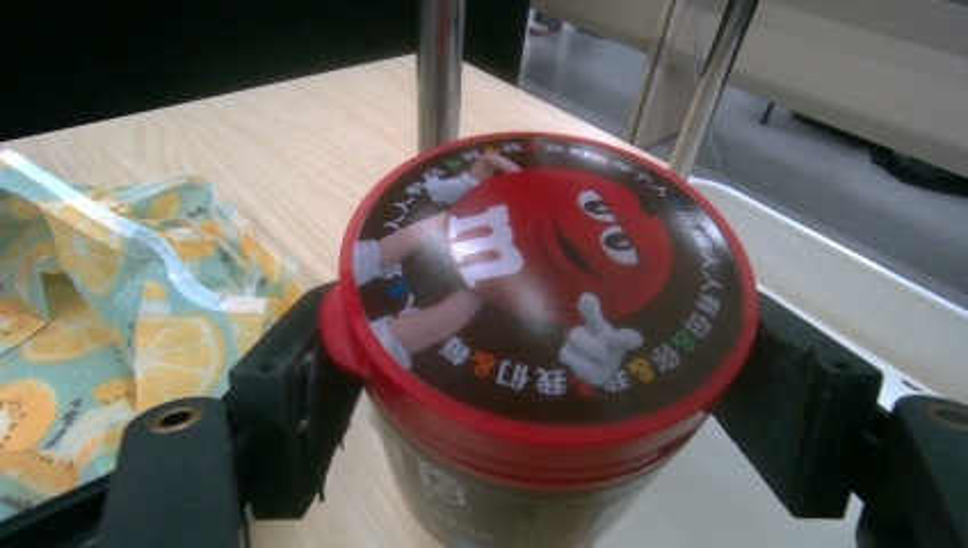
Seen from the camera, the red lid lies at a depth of 0.07 m.
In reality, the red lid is 0.06 m wide.
